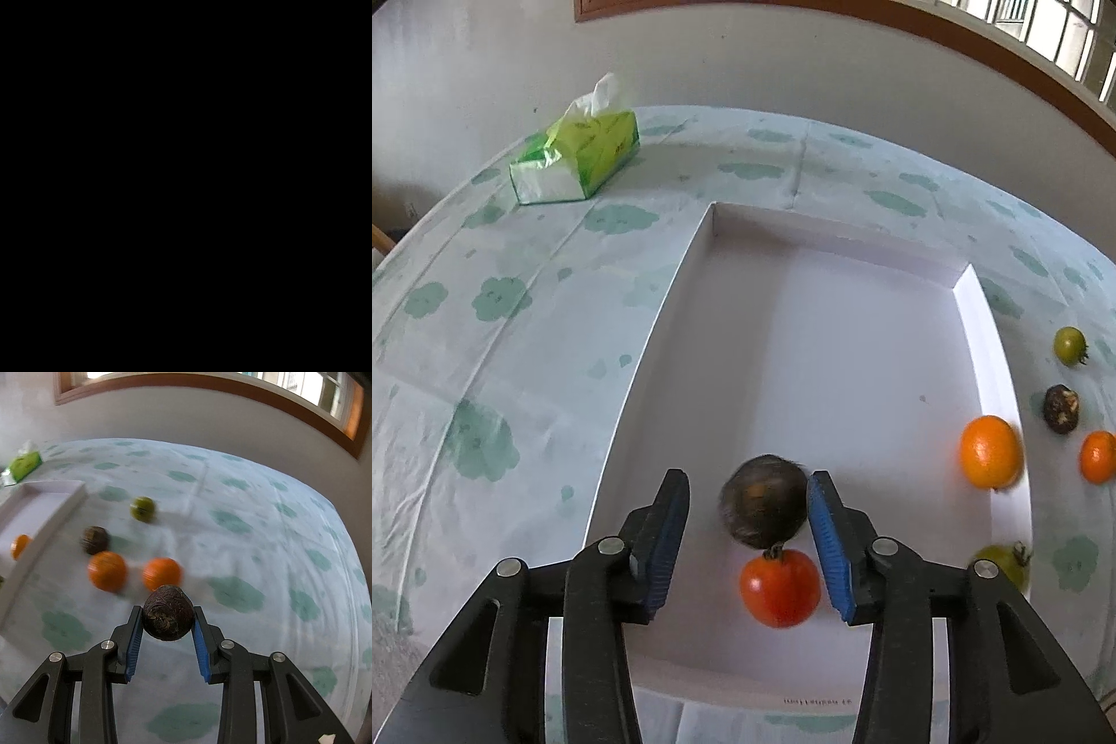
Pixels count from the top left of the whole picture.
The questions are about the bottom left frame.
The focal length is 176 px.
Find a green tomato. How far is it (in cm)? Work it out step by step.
Location: (143, 509)
Endpoints: (129, 505), (155, 512)
Size in pixels = √((155 - 129)² + (512 - 505)²) = 27 px
Real size ≈ 3.7 cm
Depth = focal length × real size / size in pixels = 176 × 3.7 / 27 = 24.1 cm
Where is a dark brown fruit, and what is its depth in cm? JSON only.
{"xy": [95, 539], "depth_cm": 20.1}
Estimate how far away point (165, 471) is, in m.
0.34
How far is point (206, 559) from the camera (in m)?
0.22
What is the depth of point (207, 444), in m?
0.59
